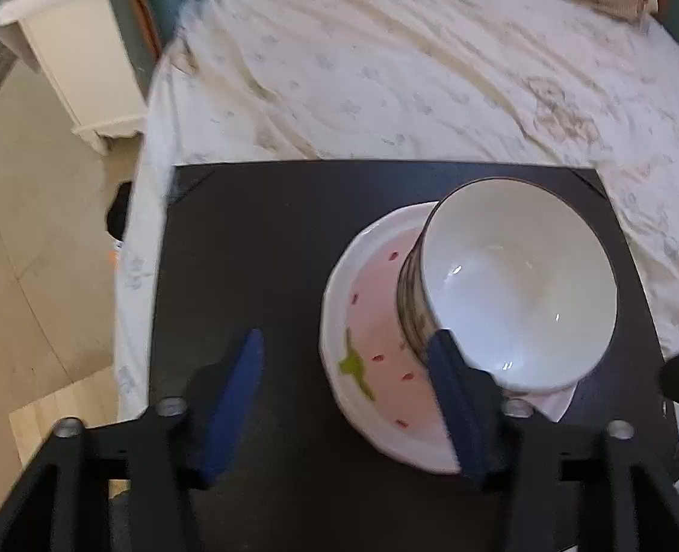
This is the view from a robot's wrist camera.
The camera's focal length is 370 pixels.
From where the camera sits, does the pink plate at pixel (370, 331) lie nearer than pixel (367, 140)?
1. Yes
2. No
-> 1. Yes
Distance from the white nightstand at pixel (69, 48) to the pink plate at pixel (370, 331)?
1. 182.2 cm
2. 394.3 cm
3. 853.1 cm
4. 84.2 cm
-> 4. 84.2 cm
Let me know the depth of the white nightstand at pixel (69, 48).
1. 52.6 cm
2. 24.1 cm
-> 1. 52.6 cm
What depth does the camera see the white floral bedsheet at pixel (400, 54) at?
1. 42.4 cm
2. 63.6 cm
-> 1. 42.4 cm
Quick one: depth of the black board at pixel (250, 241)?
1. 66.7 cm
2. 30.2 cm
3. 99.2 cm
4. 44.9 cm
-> 2. 30.2 cm
